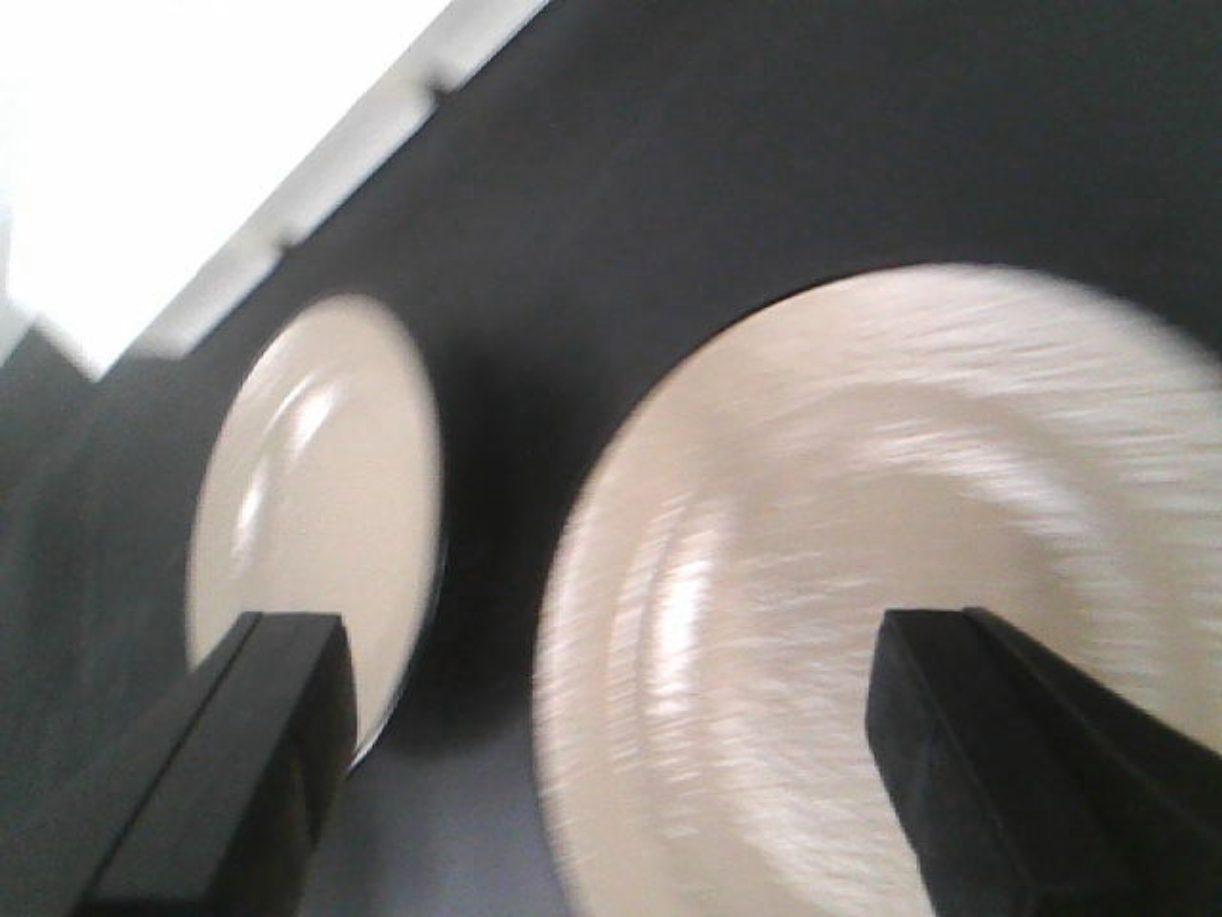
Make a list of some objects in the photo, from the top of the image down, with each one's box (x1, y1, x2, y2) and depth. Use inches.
white panel: [0, 0, 443, 373]; 20.8 in
beige plate: [537, 266, 1222, 917]; 8.6 in
beige plate: [187, 296, 441, 757]; 17.8 in

